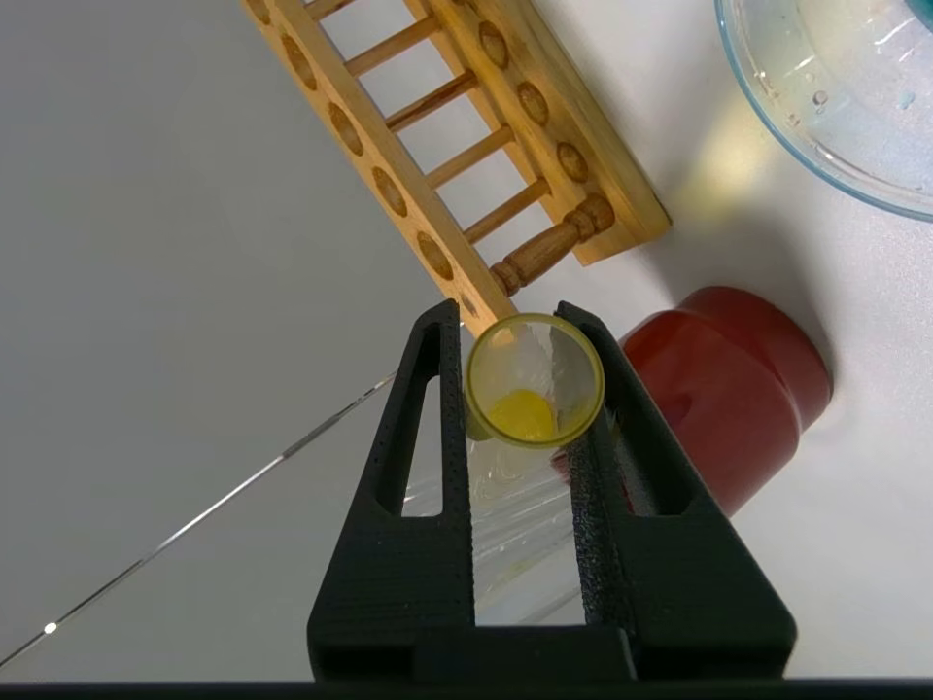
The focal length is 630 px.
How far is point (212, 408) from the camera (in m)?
0.414
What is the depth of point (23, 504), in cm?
38.4
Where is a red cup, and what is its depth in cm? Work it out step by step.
Position in the image: (724, 358)
Edges: (687, 299), (788, 460)
Span in the image = sqrt((788 - 687)^2 + (460 - 299)^2) = 190 px
True span: about 7.2 cm
Distance = focal length * true span / span in the image = 630 * 7.2 / 190 = 23.9 cm
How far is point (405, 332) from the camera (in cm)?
44.7
